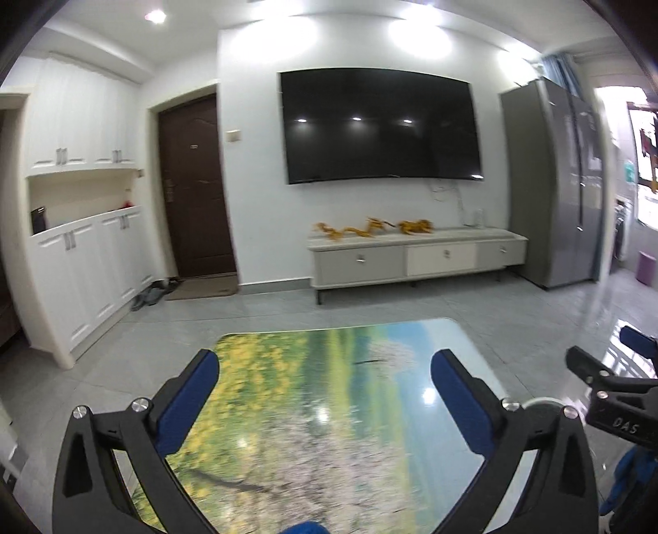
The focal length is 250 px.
Query: I need to know: is the spot at pixel (302, 93) nearer the camera than the table located at (313, 411) is? Yes or no?
Result: No.
Query: Tell me the distance between the camera and the spot at pixel (394, 405).
Result: Roughly 0.353 metres.
Query: what is distance of the spot at pixel (313, 369) to the camera
Result: Roughly 0.458 metres.
Query: Give the 3D distance separating the table located at (313, 411) and the spot at pixel (316, 215).
Result: Roughly 1.597 metres.
Query: Please verify whether the lens is less than 0.6 metres from the spot at pixel (317, 384). Yes or no?
Result: Yes.
Query: How far is the spot at pixel (135, 240) from where the picture was taken?
Result: Roughly 1.974 metres.
Query: How long would a straight line from the spot at pixel (313, 369) to the spot at pixel (135, 240) be?
Result: Roughly 2.467 metres.
